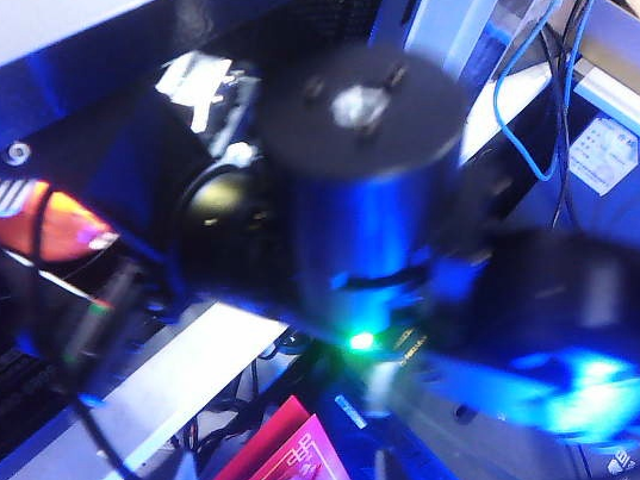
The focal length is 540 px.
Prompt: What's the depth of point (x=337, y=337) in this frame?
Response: Roughly 185 millimetres.

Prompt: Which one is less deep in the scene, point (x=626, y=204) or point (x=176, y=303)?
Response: Point (x=176, y=303).

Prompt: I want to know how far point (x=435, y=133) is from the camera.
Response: Roughly 149 millimetres.

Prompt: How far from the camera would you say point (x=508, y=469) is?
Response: Roughly 598 millimetres.

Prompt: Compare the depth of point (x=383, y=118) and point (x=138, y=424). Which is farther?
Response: Point (x=138, y=424).

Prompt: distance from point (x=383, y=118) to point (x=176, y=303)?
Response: Roughly 125 millimetres.

